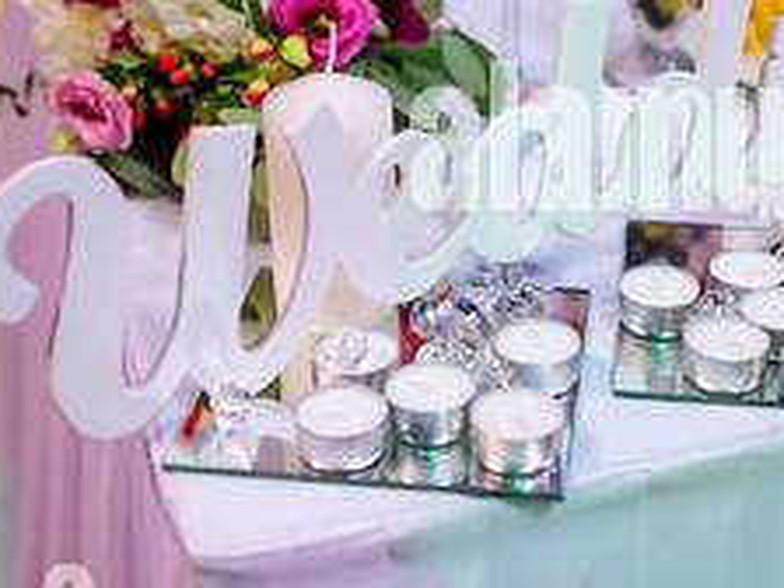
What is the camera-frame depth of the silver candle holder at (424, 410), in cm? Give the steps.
Opposite edges: (383, 391), (477, 391)
Physical span across the view ~ 4.7 cm
Apparent span = 477 - 383 = 94 px
Focal length ~ 1580 px
Depth = focal length * physical span / apparent span = 1580 * 4.7 / 94 = 79.0 cm
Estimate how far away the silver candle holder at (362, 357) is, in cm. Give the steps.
Opposite edges: (313, 357), (400, 357)
Physical span across the view ~ 4.5 cm
Apparent span = 400 - 313 = 87 px
Depth = focal length * physical span / apparent span = 1580 * 4.5 / 87 = 81.7 cm
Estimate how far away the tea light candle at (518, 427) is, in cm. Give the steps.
Opposite edges: (470, 430), (565, 430)
Physical span across the view ~ 4.7 cm
Apparent span = 565 - 470 = 95 px
Depth = focal length * physical span / apparent span = 1580 * 4.7 / 95 = 78.2 cm
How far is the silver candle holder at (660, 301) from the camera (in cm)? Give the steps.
Opposite edges: (618, 293), (701, 293)
Physical span across the view ~ 4.7 cm
Apparent span = 701 - 618 = 83 px
Depth = focal length * physical span / apparent span = 1580 * 4.7 / 83 = 89.5 cm
